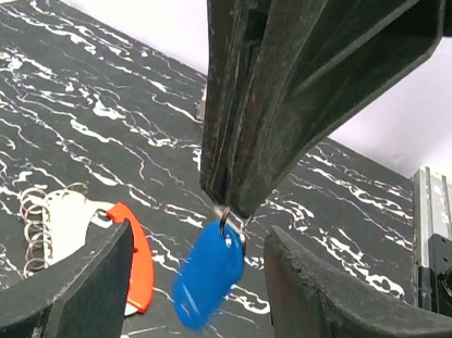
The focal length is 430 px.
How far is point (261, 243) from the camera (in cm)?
44.1
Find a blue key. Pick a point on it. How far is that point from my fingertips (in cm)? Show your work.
Where the fingertips would meet: pixel (196, 237), depth ~ 14.9 cm
Blue key: pixel (212, 267), depth ~ 13.3 cm
Ahead = object depth - fingertip depth = 13.3 - 14.9 = -1.6 cm
Right of the fingertips ~ 0.5 cm
Down from the fingertips ~ 0.7 cm
Total distance = sqrt(ahead**2 + right**2 + down**2) = sqrt((-1.6)**2 + 0.5**2 + 0.7**2) = 1.8 cm
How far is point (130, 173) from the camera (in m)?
0.46
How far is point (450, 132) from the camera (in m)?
0.66
